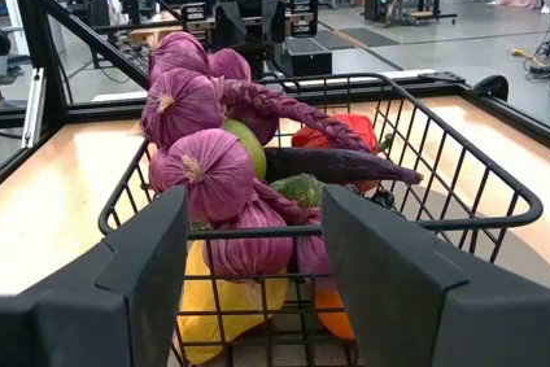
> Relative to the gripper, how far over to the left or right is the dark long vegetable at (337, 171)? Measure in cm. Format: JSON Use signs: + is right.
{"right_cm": 6.5}
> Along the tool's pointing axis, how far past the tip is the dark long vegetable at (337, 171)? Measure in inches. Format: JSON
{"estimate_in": 5.9}
